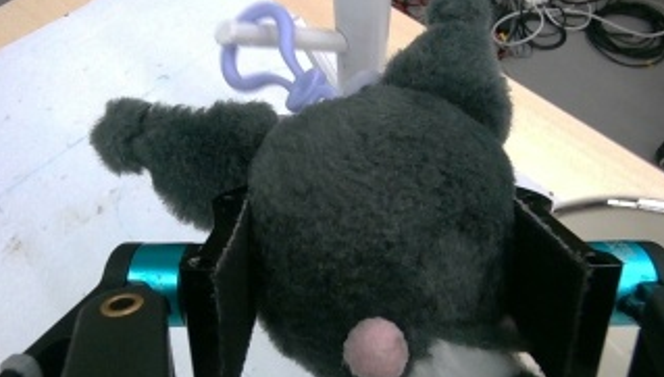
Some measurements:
**Question:** The white post seen at (363, 5) or the grey plush toy seen at (377, 192), which one's closer? Reply in plain English.
**Answer:** Of the grey plush toy seen at (377, 192) and the white post seen at (363, 5), the lower depth value goes to the grey plush toy.

**Question:** I need the actual distance from the white post seen at (363, 5) to the spot at pixel (652, 161), not the on-screen one. Reply in plain English.
**Answer:** The estimated distance from the spot at pixel (652, 161) to the white post seen at (363, 5) is 43.8 in.

**Question:** Say the depth of the spot at pixel (182, 44). Reply in plain English.
**Answer:** The scene depth at the spot at pixel (182, 44) is 14.3 in.

**Question:** Quick one: depth of the spot at pixel (128, 86)? Reply in plain English.
**Answer:** The distance from the camera to the spot at pixel (128, 86) is 13.5 in.

**Question:** The spot at pixel (563, 90) farther than the spot at pixel (548, 190) by? Reply in plain English.
**Answer:** Compared with the spot at pixel (548, 190), the spot at pixel (563, 90) is farther from the lens by 33.3 in.

**Question:** how far the grey plush toy seen at (377, 192) from the spot at pixel (563, 90)
Reply in plain English.
**Answer:** distance from the grey plush toy seen at (377, 192) to the spot at pixel (563, 90) is roughly 48.1 in

**Question:** For the spot at pixel (652, 161) and the spot at pixel (267, 90), whose distance to the camera is larger? Reply in plain English.
**Answer:** Given the spot at pixel (652, 161) and the spot at pixel (267, 90), the farther one from the lens is the spot at pixel (652, 161).

